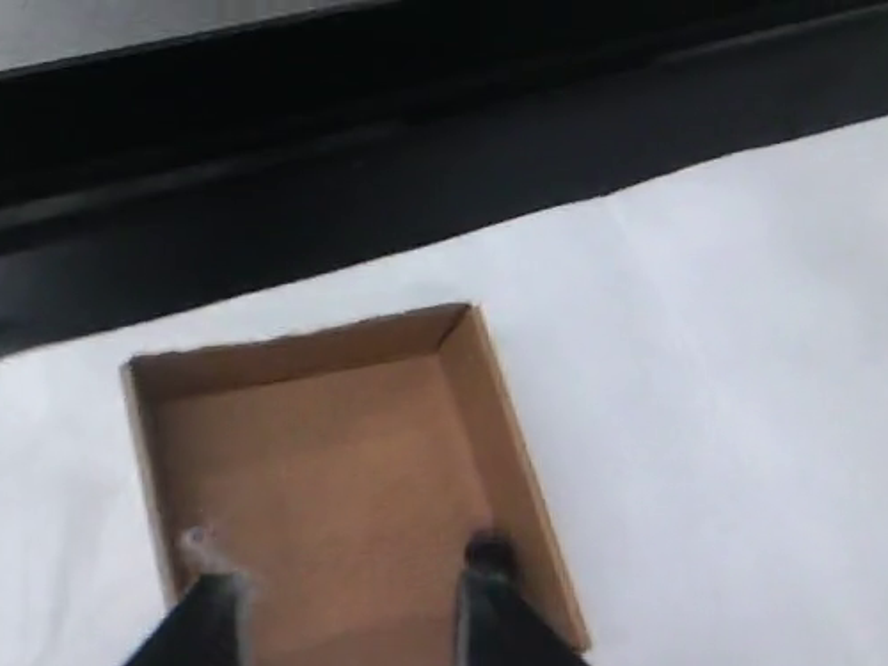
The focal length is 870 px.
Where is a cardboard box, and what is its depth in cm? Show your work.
Location: (341, 457)
Edges: (165, 552), (528, 459)
Size in pixels = sqrt((528 - 165)^2 + (552 - 459)^2) = 375 px
Actual size: about 15.4 cm
Depth = focal length * actual size / size in pixels = 870 * 15.4 / 375 = 35.7 cm
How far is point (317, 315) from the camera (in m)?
0.417
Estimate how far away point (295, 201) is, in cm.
43.6
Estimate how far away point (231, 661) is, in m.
0.099
